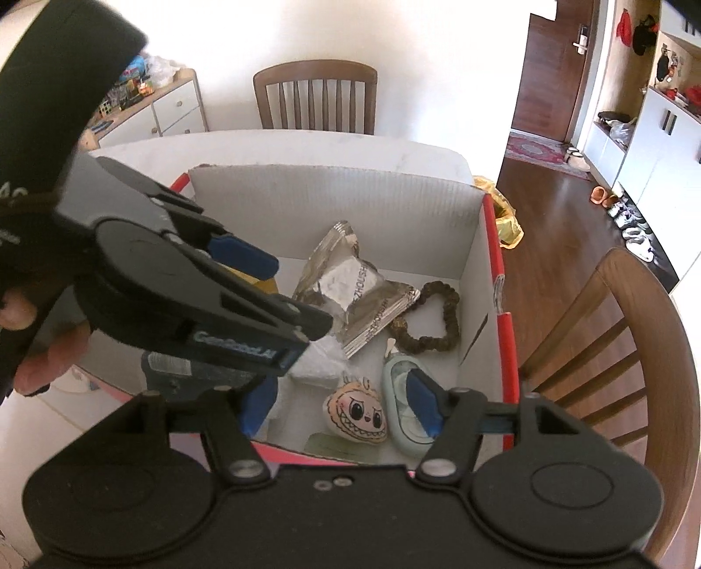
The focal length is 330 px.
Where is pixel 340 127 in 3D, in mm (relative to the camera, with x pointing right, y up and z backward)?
(-18, 639, -1093)

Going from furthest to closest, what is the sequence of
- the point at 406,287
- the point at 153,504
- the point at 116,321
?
the point at 406,287, the point at 116,321, the point at 153,504

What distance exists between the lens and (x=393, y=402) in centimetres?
22.0

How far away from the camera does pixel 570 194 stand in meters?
1.747

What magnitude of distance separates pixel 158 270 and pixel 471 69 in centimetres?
121.5

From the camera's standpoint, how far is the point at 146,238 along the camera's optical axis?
86mm

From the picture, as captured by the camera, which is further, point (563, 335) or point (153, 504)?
point (563, 335)

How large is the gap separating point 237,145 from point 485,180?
3.383ft

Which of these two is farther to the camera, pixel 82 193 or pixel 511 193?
pixel 511 193

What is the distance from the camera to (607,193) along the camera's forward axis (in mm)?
1652

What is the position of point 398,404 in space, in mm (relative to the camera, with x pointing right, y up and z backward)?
(38, -74, -219)

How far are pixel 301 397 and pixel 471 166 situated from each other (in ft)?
4.093

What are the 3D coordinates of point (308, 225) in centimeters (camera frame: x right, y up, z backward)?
(-3.4, 6.8, -29.6)

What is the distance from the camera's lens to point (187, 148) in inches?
21.31

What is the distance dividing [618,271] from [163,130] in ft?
4.414

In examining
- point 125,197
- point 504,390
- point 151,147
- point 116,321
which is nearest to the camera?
point 116,321

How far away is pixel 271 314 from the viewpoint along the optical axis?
0.387ft

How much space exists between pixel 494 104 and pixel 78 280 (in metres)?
1.284

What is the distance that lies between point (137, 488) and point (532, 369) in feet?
2.124

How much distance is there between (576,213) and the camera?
1621 millimetres

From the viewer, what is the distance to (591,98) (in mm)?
1655

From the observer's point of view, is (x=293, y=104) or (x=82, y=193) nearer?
(x=82, y=193)

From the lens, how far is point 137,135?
0.827 metres
